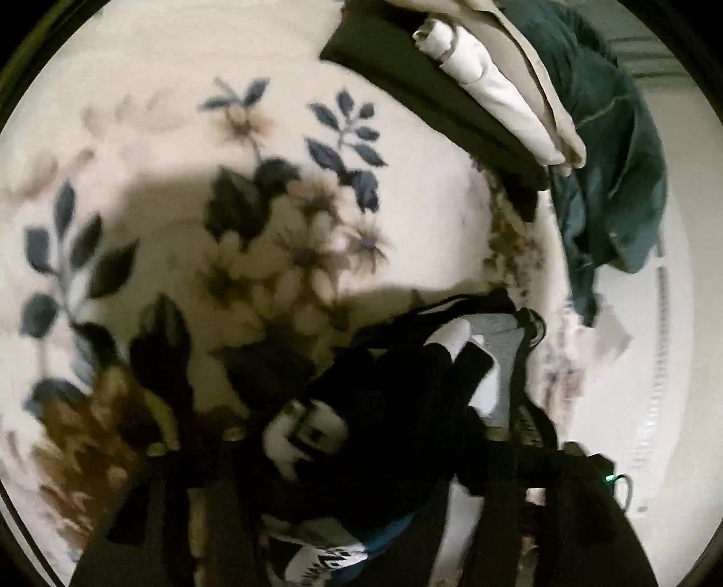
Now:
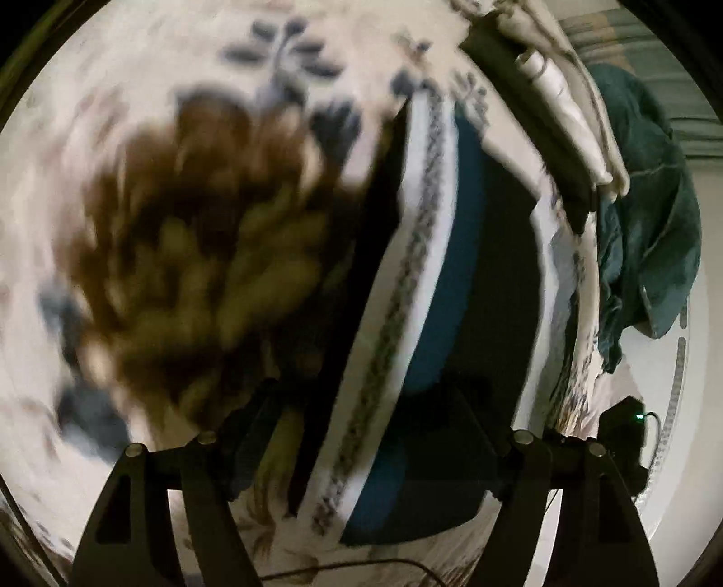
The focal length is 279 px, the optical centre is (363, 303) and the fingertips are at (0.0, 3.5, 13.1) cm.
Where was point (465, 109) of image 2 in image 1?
[342, 162]
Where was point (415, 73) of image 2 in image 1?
[242, 163]
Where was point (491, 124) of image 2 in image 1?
[387, 162]
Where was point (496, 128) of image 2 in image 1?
[395, 161]
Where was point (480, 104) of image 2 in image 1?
[364, 139]
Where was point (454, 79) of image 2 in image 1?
[316, 122]
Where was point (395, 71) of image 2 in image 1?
[210, 180]
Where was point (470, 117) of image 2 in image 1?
[350, 169]
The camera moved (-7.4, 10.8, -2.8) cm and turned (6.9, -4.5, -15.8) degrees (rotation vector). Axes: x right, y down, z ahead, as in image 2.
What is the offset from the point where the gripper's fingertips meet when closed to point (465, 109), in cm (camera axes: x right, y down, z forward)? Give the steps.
Match in image 1: (342, 162)
Lens distortion: too large to triangulate
Estimated depth ≈ 18.8 cm
Right of the camera ≈ 9.0 cm
Down from the camera ≈ -17.0 cm
Offset = (right, down, depth) - fingertips = (9.0, -17.0, 18.8) - (0.0, 3.5, 13.1) = (9.0, -20.5, 5.7) cm
Between the fingers? no
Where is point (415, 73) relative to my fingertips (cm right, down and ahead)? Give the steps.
Match in image 1: (242, 163)
Lens distortion: too large to triangulate
Estimated depth ≈ 15.4 cm
Right of the camera ≈ 3.9 cm
Down from the camera ≈ -17.5 cm
Offset = (right, down, depth) - fingertips = (3.9, -17.5, 15.4) - (0.0, 3.5, 13.1) = (3.9, -21.0, 2.3) cm
Between the fingers? no
